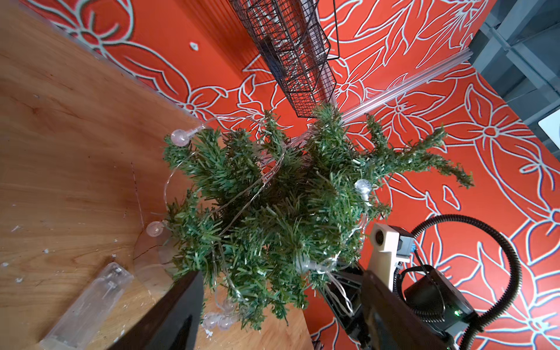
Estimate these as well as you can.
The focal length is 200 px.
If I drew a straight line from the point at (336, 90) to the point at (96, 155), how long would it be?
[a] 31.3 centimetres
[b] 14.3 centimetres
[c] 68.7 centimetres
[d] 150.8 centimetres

c

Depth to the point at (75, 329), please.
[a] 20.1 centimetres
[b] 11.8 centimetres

a

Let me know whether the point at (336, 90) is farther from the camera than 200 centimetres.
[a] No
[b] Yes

a

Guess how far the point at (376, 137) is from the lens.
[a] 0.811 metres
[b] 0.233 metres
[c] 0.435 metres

b

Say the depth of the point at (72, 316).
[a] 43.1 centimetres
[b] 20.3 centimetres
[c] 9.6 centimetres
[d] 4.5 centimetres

b

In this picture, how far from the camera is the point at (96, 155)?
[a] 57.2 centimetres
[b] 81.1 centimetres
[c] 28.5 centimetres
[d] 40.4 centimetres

c

